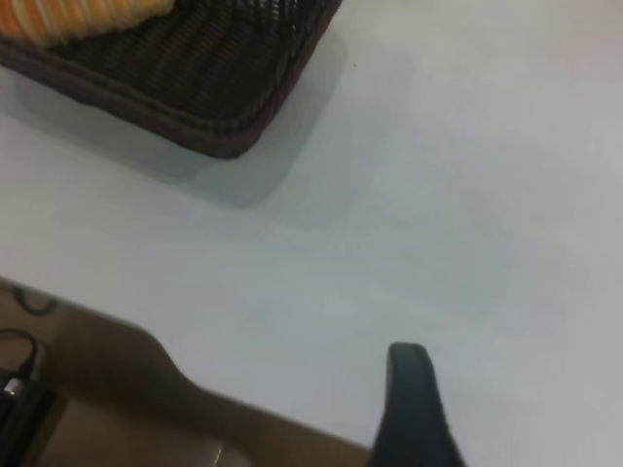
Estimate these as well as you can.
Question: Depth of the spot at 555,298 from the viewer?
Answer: approximately 0.444 m

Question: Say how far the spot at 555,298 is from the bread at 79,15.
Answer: approximately 0.428 m

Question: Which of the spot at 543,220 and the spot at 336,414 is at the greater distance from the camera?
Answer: the spot at 543,220

